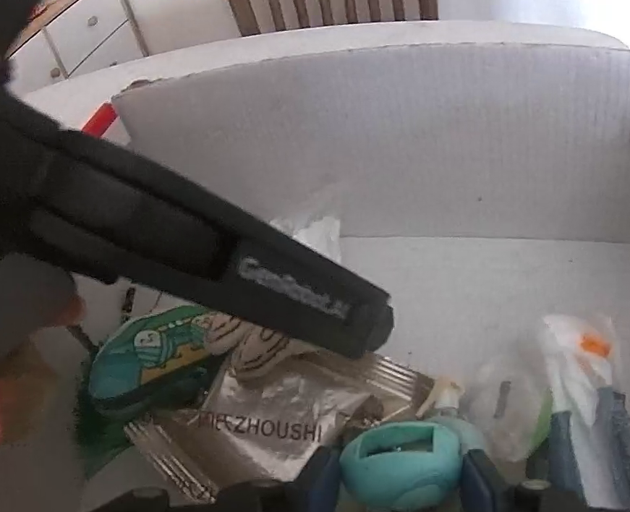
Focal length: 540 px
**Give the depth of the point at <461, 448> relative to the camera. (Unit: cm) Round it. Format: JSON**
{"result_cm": 13}

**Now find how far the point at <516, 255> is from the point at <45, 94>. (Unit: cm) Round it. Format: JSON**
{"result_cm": 67}

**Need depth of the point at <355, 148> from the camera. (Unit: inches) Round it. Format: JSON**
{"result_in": 10}

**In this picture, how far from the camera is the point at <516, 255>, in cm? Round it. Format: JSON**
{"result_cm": 26}

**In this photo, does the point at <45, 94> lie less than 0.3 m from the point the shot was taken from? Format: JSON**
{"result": false}

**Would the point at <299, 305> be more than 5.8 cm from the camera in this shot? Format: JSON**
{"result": true}

